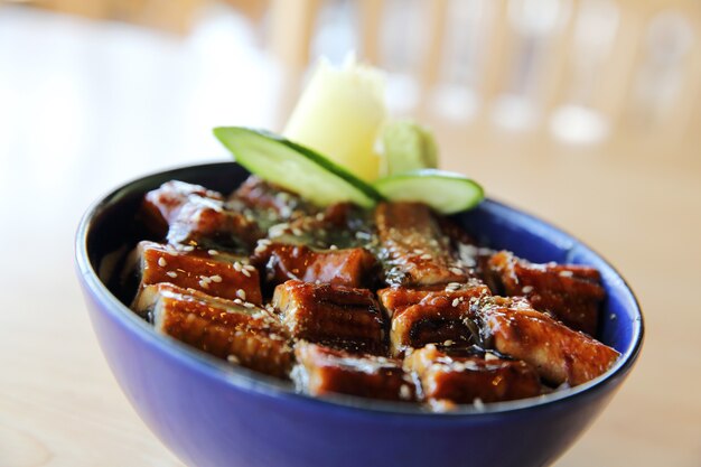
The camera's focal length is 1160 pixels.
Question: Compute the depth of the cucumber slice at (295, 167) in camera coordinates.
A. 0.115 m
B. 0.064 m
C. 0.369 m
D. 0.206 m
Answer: C.

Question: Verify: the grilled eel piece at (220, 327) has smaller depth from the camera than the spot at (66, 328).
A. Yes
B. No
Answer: A.

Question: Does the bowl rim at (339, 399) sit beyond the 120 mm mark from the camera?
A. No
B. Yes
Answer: B.

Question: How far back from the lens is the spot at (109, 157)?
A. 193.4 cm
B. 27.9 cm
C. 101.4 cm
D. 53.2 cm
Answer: D.

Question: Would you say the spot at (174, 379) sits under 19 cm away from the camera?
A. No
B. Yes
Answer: A.

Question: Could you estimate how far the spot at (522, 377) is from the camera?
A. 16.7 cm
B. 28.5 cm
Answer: B.

